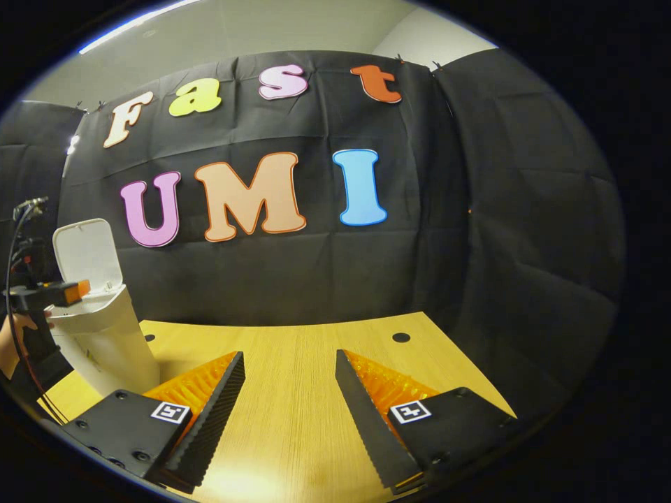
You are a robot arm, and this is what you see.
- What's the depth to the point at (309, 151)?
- ~69.0 cm.
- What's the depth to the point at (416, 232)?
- ~79.2 cm.
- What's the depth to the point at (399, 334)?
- ~67.7 cm.
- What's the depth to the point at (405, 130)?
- ~73.3 cm.
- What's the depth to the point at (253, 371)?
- ~49.1 cm.
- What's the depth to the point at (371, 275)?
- ~78.9 cm.
